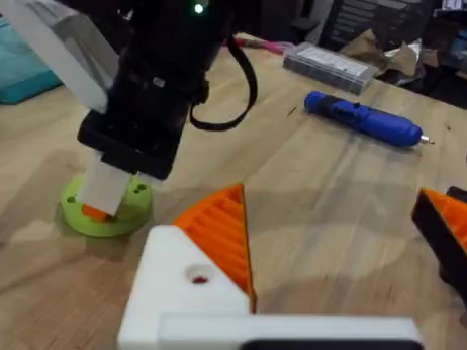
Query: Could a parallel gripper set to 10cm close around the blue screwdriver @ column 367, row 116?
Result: yes
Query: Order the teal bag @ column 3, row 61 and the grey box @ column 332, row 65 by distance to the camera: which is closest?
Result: teal bag
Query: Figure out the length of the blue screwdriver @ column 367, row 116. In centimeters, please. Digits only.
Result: 23.1
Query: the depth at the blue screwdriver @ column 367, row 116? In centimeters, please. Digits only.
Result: 61.7
